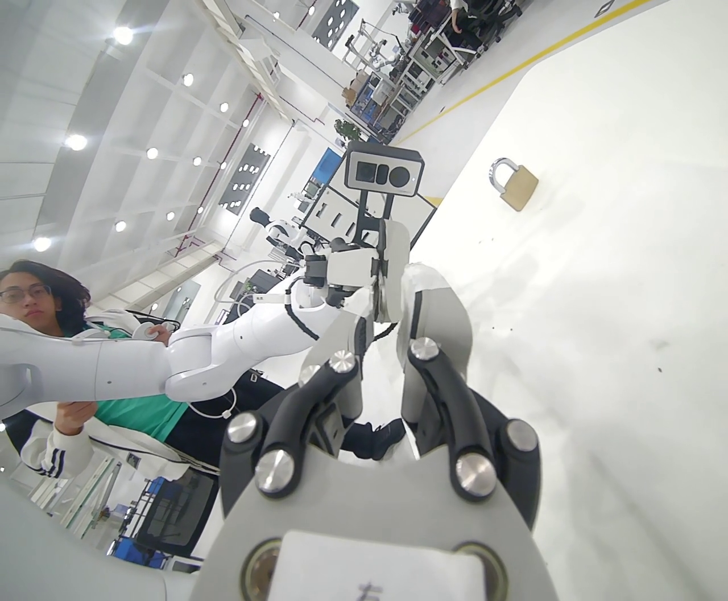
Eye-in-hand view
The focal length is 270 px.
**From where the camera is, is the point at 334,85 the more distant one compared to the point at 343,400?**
Yes

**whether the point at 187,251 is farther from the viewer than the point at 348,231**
Yes

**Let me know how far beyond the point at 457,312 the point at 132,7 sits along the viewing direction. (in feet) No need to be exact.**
8 feet

